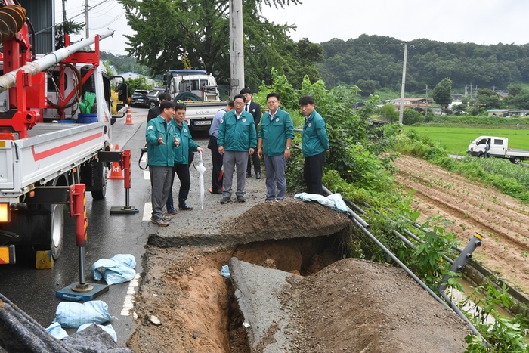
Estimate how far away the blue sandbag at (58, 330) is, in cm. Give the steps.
Edge pixels: (52, 322), (65, 337)
Actual span ≈ 17.1 cm
Apparent span = sqrt((65 - 52)^2 + (337 - 322)^2) = 20 px
Focal length ≈ 550 px
Distance = focal length * actual span / apparent span = 550 * 17.1 / 20 = 470.2 cm
